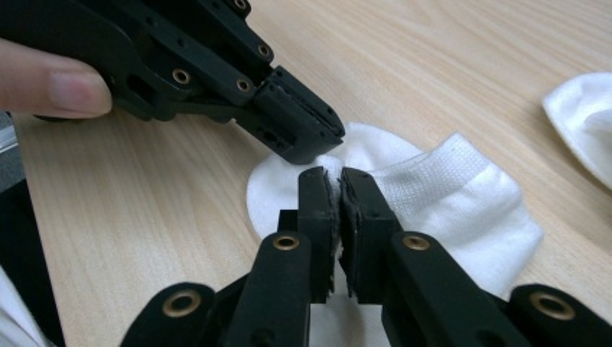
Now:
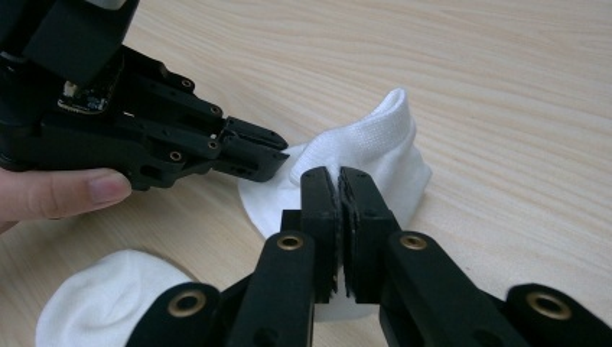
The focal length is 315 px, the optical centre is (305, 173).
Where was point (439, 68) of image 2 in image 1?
out of view
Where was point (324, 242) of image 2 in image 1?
on the gripper
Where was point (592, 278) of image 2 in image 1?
out of view
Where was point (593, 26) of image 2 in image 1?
out of view
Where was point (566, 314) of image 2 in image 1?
on the gripper
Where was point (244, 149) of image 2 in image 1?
moved
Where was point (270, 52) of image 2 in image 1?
out of view
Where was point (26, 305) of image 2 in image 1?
[195, 150]
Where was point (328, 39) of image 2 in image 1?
out of view
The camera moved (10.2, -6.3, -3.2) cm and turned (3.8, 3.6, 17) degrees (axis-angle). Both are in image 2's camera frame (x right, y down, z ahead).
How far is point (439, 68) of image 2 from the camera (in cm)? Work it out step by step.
In image 1: out of view, so can't triangulate
Depth ≈ 22.8 cm
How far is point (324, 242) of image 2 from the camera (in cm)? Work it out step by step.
In image 1: it moves with the camera, so can't triangulate
Depth ≈ 7.5 cm
